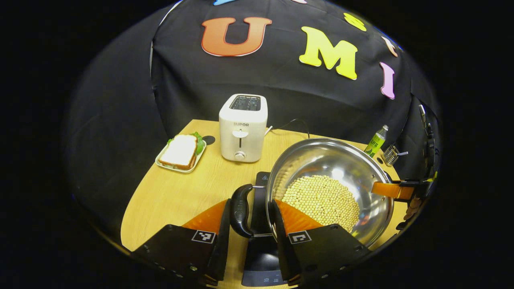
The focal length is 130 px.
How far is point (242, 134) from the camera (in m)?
0.286
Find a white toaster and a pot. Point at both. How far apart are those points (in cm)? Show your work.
White toaster: pixel (243, 112), depth ≈ 28.2 cm
Pot: pixel (322, 157), depth ≈ 23.0 cm
Difference in the image plane ≈ 19.4 cm
Depth difference = 28.2 − 23.0 = 5.2 cm
Total distance = √(difference in the image plane² + depth difference²) = √(19.4² + 5.2²) = 20.1 cm
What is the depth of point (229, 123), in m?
0.276
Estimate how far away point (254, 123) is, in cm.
27.4
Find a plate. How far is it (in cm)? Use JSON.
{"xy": [163, 165], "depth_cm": 28.5}
